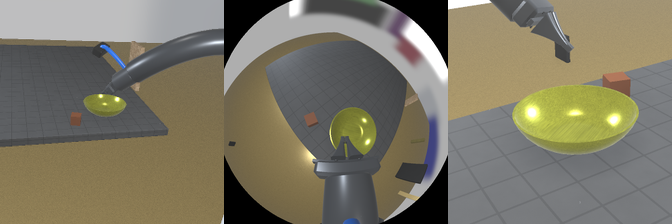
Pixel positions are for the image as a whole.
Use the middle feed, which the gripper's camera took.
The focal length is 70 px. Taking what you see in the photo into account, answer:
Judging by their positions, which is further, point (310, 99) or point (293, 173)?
point (293, 173)

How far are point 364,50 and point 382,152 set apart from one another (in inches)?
36.23

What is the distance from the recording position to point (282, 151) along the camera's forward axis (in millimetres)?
761

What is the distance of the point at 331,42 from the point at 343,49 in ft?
0.628

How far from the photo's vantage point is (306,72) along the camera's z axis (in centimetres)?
32.3

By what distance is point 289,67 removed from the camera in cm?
32.1

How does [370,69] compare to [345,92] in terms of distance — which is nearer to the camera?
[345,92]

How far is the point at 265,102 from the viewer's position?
0.919 meters

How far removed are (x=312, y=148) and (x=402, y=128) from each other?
199.1 centimetres

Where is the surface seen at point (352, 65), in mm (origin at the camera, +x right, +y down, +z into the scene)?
(103, -294, 404)

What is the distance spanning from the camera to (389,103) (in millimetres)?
358

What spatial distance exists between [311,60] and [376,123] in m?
0.499

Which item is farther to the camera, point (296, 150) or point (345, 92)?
point (296, 150)

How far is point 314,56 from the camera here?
1.252 ft

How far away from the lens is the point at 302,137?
0.228 meters

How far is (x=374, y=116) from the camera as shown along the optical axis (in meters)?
0.307

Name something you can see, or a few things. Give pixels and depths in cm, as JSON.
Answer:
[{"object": "block", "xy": [311, 119], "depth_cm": 22.0}, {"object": "bowl", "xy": [354, 128], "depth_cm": 26.7}]

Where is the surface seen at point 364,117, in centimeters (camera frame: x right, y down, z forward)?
(10.9, 2.2, 26.5)
